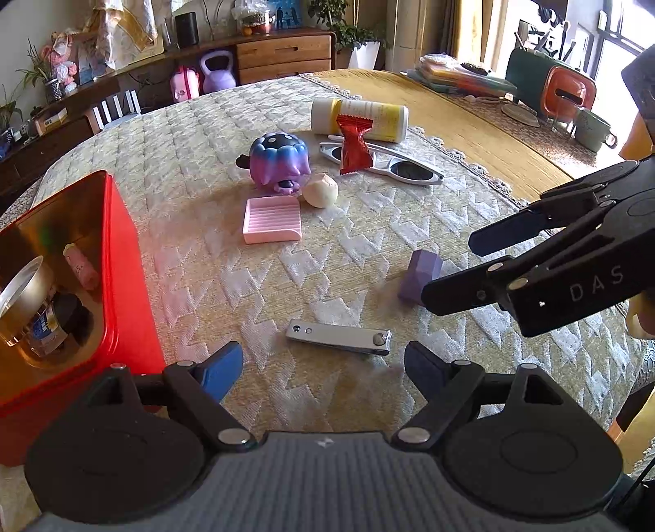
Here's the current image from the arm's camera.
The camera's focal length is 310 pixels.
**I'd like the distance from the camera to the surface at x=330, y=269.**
20.2 centimeters

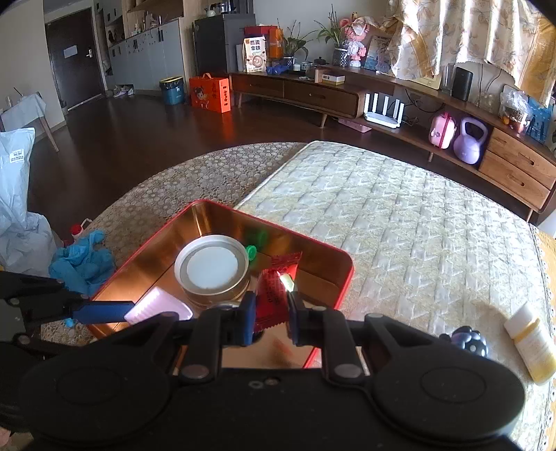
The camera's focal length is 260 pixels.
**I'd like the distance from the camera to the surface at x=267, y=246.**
27.1 centimeters

